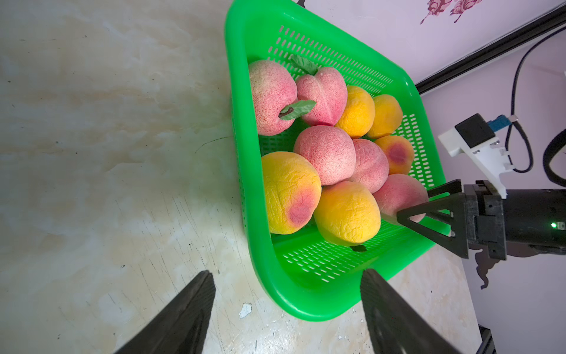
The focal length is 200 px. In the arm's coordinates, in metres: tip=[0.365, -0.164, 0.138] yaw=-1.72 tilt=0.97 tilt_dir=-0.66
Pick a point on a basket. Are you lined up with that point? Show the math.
Basket: pixel (307, 270)
Going straight down, the gripper lands at: (259, 276)
Offset right in the image ≈ 0.066 m
Offset up in the image ≈ -0.004 m
Image right, in the arm's axes = (cos(yaw), sin(yaw)) = (cos(-1.72), sin(-1.72)) = (-0.149, -0.989)
Image up, in the arm's axes = (-sin(yaw), cos(yaw)) = (0.989, -0.149)
Move = offset right × image right + offset up × image up = 0.066 × (-0.149, -0.989) + (-0.004) × (0.989, -0.149) = (-0.014, -0.065) m
Target = tip + move = (0.365, -0.164) + (-0.014, -0.065) = (0.351, -0.229) m
Length of the move = √((-0.014)² + (-0.065)²) = 0.066 m
Lined up (within 0.02 m)? 0.066 ≥ 0.02, so no
